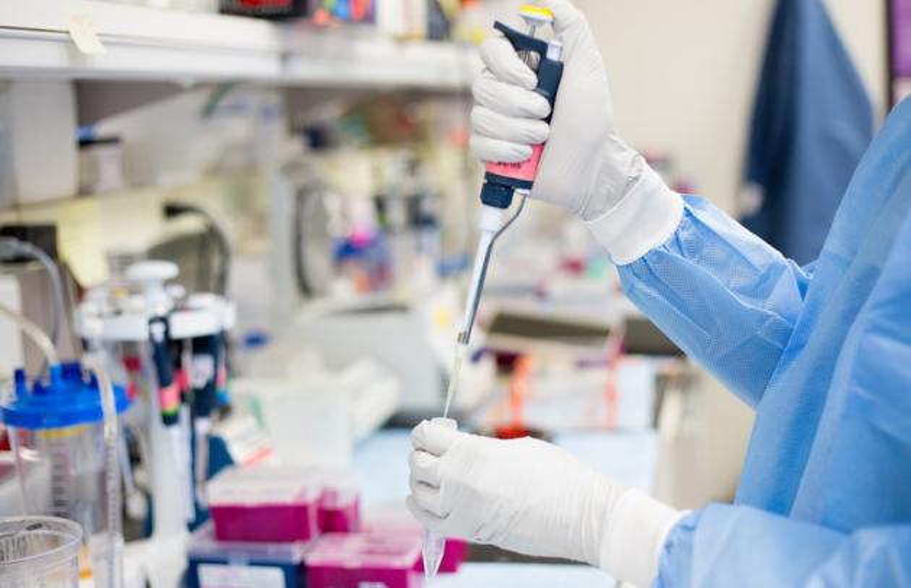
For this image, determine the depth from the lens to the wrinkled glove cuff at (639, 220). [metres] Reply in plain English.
Seen from the camera, the wrinkled glove cuff at (639, 220) lies at a depth of 1.168 metres.

